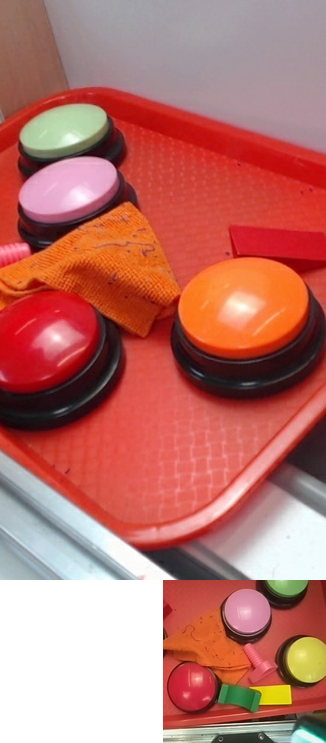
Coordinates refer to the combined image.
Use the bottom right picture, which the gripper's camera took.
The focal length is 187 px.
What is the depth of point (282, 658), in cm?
28.9
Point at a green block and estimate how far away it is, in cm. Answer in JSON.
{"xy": [240, 695], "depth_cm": 27.9}
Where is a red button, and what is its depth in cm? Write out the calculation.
Location: (192, 686)
Edges: (168, 679), (217, 697)
Apparent size = sqrt((217 - 168)^2 + (697 - 679)^2) = 52 px
Actual size ≈ 7.9 cm
Depth = focal length * actual size / apparent size = 187 * 7.9 / 52 = 28.4 cm
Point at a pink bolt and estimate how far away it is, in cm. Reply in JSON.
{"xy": [257, 662], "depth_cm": 28.5}
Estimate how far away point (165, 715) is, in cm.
30.1
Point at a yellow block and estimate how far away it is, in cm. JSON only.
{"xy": [274, 694], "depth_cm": 29.2}
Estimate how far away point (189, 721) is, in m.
0.287
